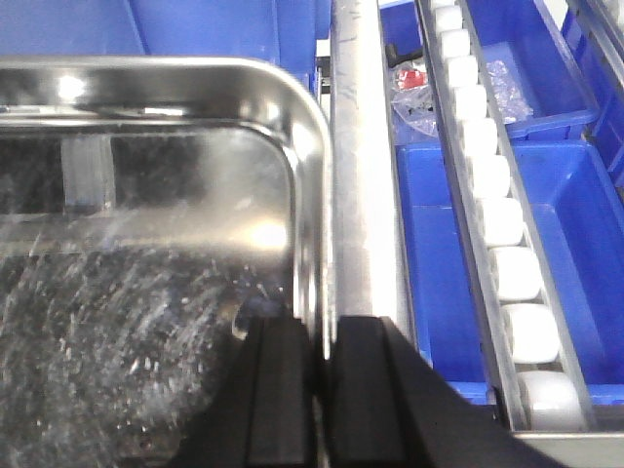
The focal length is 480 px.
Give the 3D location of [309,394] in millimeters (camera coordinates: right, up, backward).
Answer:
(-1, -33, -91)

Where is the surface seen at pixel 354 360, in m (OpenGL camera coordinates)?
(0.008, -0.029, -0.098)

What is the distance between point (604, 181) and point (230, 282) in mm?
840

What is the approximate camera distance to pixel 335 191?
0.788 feet

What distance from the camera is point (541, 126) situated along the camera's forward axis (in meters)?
0.863

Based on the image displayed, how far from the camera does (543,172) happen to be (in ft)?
2.987

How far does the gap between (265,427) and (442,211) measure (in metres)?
0.922

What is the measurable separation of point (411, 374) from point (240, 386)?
32 mm

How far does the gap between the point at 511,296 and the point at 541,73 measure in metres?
1.020

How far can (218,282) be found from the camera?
157mm

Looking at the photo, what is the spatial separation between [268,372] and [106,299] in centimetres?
8.9

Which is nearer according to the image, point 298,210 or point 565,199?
point 298,210

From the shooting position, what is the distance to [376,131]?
0.938 ft

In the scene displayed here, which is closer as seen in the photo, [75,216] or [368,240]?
[75,216]

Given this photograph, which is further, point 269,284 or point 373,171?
point 373,171

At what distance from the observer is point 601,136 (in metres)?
0.859

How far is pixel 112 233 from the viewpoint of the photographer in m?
0.165

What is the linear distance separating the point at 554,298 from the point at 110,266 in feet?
0.710

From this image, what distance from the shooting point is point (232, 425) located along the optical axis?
0.258 ft

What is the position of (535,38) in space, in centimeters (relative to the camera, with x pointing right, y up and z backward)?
(52.3, 42.1, -115.8)

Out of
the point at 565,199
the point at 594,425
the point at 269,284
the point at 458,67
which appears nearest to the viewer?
the point at 269,284

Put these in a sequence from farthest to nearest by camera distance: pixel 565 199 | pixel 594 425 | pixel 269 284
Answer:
pixel 565 199
pixel 594 425
pixel 269 284

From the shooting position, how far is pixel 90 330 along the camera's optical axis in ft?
0.518
